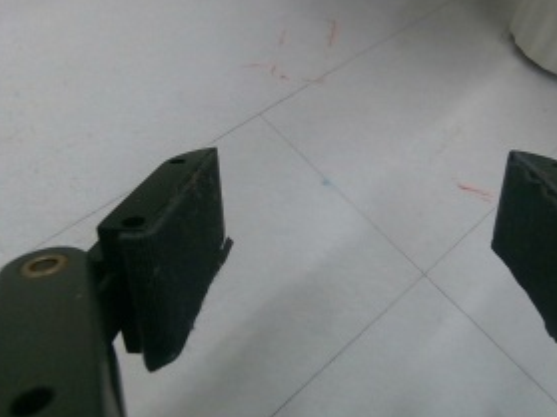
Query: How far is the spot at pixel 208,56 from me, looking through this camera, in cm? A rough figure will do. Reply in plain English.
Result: The spot at pixel 208,56 appears at a camera distance of 20 cm.
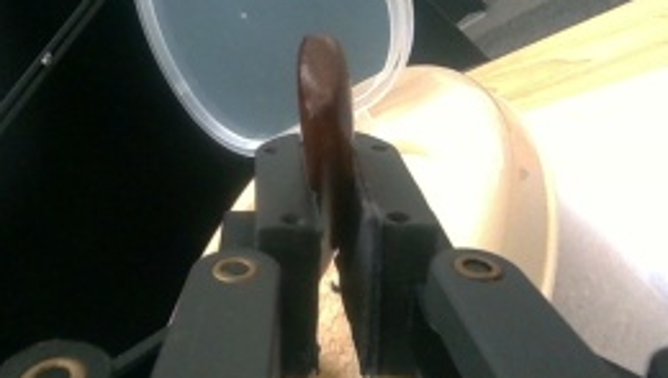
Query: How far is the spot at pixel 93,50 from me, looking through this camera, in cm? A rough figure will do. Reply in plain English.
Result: The spot at pixel 93,50 appears at a camera distance of 120 cm.
